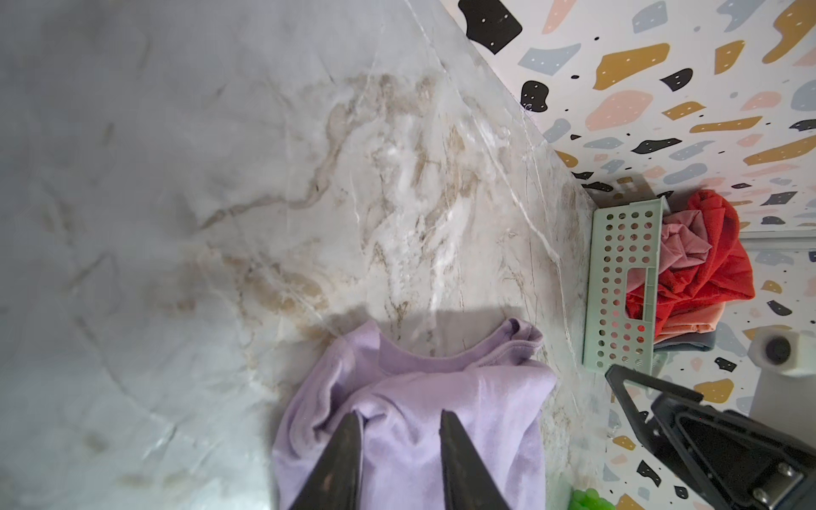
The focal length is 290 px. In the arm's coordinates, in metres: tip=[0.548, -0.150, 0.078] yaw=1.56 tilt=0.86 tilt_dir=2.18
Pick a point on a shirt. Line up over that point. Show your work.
Shirt: at (420, 398)
Going straight down, the gripper lands at: (328, 389)
Error right in the image ~ 0.040 m
Error up in the image ~ -0.010 m
Image right, in the arm's axes = (cos(yaw), sin(yaw)) = (cos(1.56), sin(1.56)) = (0.011, 1.000)
Image up, in the arm's axes = (-sin(yaw), cos(yaw)) = (-1.000, 0.011)
Move = error right * image right + error up * image up = 0.040 * (0.011, 1.000) + (-0.010) * (-1.000, 0.011) = (0.010, 0.040) m
Target = tip + move = (0.548, -0.150) + (0.010, 0.040) = (0.558, -0.110) m
Distance to move = sqrt(0.010**2 + 0.040**2) = 0.041 m
Lined up already (within 0.02 m)? 0.041 >= 0.02, so no
